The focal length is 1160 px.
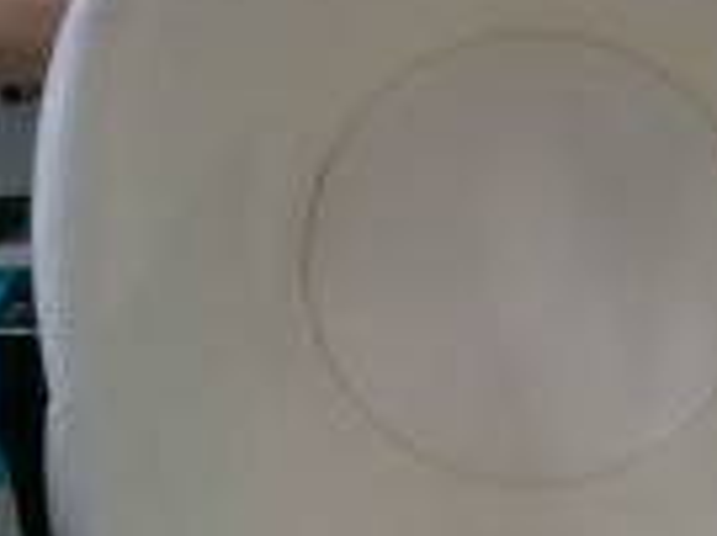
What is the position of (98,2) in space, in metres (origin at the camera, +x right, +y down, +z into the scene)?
(-0.014, -0.015, 0.066)

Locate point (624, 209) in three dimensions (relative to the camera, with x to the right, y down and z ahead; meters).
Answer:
(0.024, -0.005, 0.103)

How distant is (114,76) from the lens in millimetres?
68

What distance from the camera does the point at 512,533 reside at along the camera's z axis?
0.100 metres

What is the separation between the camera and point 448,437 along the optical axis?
11.0 cm

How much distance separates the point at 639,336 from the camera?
10.6 centimetres

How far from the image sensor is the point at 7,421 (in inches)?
3.09

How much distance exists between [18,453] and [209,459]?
0.040 feet

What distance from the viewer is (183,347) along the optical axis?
79 mm

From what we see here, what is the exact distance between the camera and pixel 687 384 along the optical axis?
10.5 cm

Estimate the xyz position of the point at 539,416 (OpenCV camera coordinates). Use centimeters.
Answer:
(1.7, 1.4, 10.9)

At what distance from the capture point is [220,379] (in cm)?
8.4

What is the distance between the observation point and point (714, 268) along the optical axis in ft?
0.335

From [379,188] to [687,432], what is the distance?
36 millimetres

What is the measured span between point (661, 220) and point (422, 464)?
0.104ft
